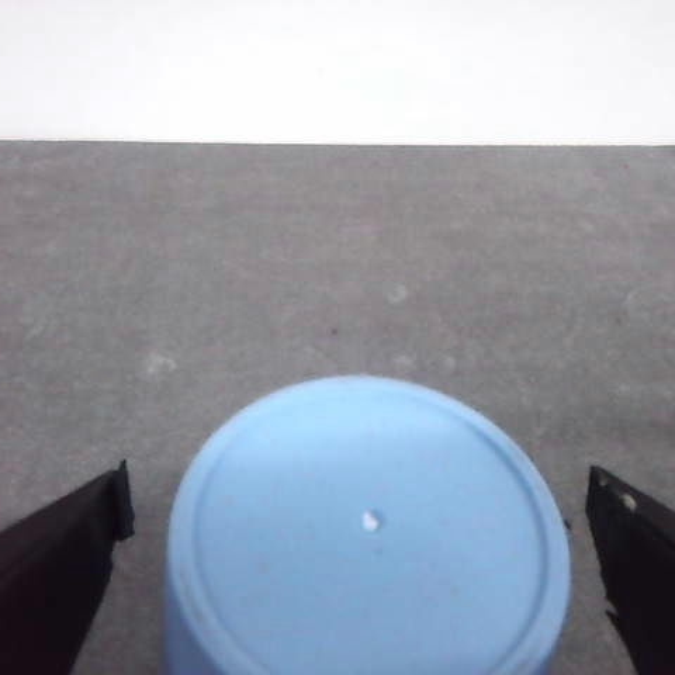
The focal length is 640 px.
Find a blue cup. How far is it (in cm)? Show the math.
Position in the image: (363, 530)
Opposite edges: (170, 525), (561, 525)
Size in the image = 561 − 170 = 391 px
True size ≈ 5.6 cm
Depth = focal length × true size ÷ size in the image = 640 × 5.6 ÷ 391 = 9.2 cm
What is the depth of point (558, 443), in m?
0.247
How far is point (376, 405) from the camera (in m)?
0.108
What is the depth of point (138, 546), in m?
0.203
